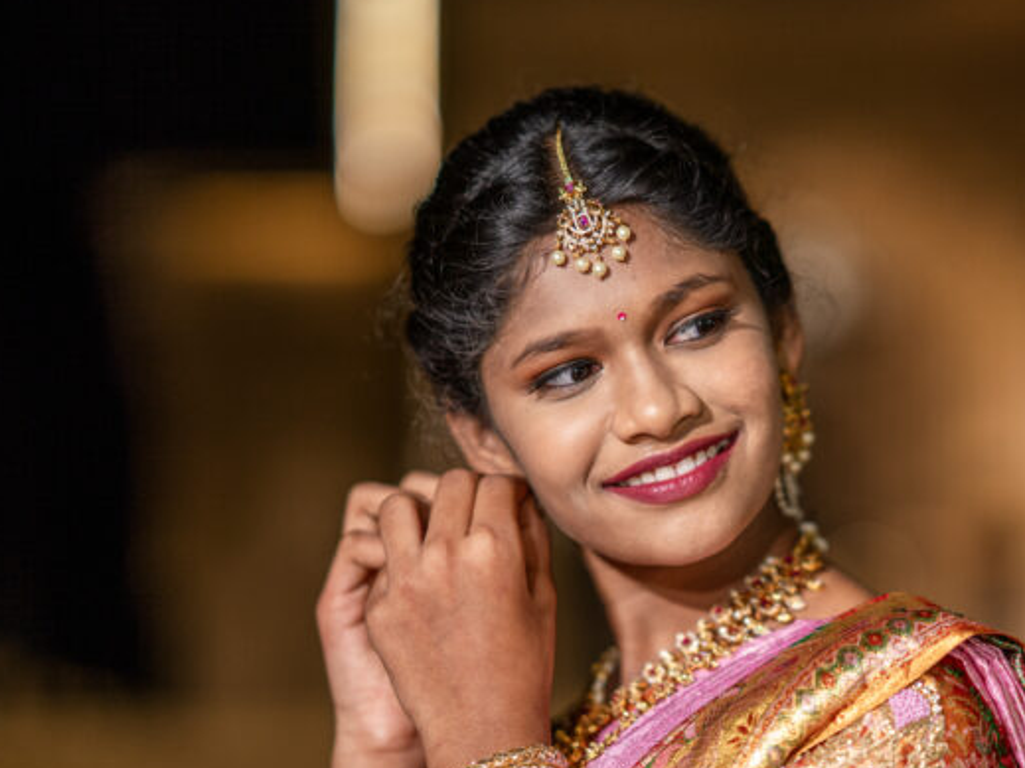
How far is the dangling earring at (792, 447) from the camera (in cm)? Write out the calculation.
Endpoints: (798, 379), (791, 520)
True size: about 6.3 cm
Size in pixels = sqrt((798 - 791)^2 + (520 - 379)^2) = 141 px
Focal length: about 3580 px
Depth = focal length * true size / size in pixels = 3580 * 6.3 / 141 = 160.0 cm
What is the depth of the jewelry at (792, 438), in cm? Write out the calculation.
Endpoints: (797, 377), (791, 520)
True size: about 6.4 cm
Size in pixels = sqrt((797 - 791)^2 + (520 - 377)^2) = 143 px
Depth = focal length * true size / size in pixels = 3580 * 6.4 / 143 = 160.2 cm
